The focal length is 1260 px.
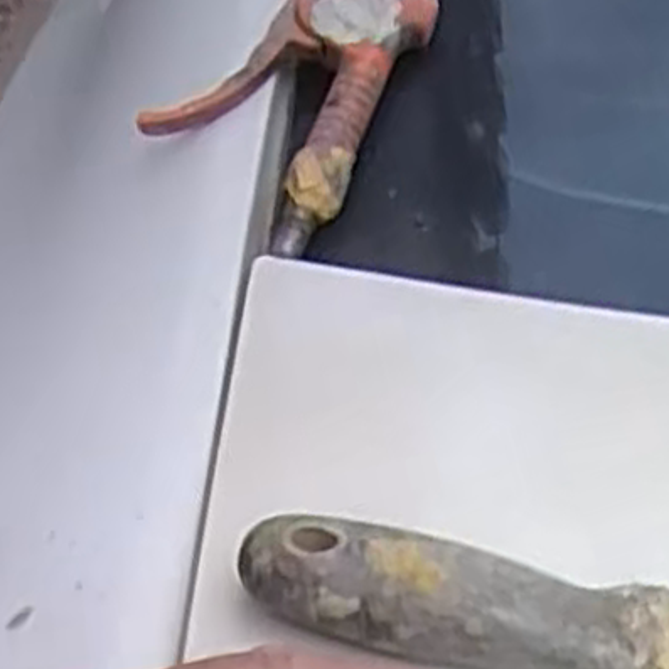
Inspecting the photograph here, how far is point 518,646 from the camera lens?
0.31 m

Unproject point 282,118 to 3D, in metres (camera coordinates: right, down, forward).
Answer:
(-0.022, -0.090, 0.525)

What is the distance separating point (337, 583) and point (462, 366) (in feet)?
0.45

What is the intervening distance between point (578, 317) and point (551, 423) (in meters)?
0.04

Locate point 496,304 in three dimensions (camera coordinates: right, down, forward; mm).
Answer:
(56, -11, 438)

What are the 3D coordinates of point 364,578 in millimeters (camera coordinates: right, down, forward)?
(8, 61, 316)

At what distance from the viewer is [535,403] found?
0.43m

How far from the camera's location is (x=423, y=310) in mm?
444

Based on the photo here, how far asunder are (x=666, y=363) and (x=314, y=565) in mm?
161

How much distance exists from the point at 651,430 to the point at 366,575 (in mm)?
145

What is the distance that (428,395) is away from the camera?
0.44m

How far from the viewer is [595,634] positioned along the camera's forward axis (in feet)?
1.00

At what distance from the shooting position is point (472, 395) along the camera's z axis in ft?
1.43

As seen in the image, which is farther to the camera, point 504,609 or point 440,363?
point 440,363

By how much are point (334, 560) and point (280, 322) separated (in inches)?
5.65

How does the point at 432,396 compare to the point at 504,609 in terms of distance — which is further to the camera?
the point at 432,396

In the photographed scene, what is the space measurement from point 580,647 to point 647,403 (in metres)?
0.14

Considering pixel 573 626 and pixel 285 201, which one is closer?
pixel 573 626

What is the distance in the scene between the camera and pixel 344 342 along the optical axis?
44.2 cm

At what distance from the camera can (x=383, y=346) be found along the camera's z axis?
441 mm

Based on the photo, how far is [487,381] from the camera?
0.43 meters
